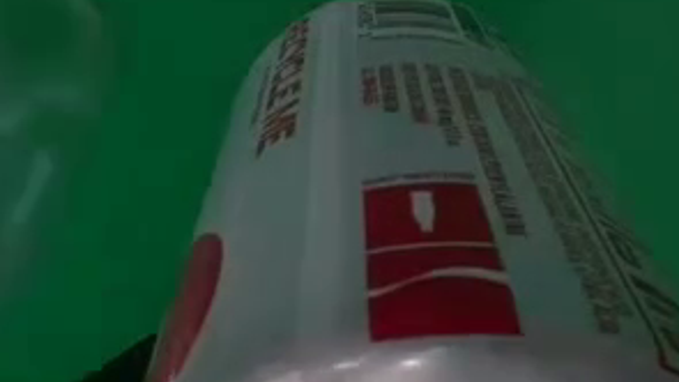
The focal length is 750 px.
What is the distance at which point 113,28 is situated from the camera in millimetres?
301

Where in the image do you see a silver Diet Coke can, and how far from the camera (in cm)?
(452, 348), 5.8 cm

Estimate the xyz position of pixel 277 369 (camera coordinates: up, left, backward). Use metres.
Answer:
(-0.014, 0.005, -0.060)

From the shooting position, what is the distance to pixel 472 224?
7.2 centimetres

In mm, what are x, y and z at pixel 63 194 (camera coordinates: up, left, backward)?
(-2, 121, -324)

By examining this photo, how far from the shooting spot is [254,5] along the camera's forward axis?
29.0 centimetres

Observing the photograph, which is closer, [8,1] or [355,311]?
[355,311]

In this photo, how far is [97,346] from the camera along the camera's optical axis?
34.3 cm

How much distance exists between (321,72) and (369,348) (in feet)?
0.20

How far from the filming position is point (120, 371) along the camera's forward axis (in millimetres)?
89

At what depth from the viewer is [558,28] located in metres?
0.27

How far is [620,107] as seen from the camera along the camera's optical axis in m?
0.28

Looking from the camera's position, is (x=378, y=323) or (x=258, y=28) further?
(x=258, y=28)

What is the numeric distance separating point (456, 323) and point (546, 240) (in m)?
0.02

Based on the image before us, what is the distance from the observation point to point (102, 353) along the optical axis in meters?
0.34

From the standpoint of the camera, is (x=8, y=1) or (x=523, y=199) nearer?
(x=523, y=199)

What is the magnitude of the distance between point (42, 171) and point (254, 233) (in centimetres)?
27.1
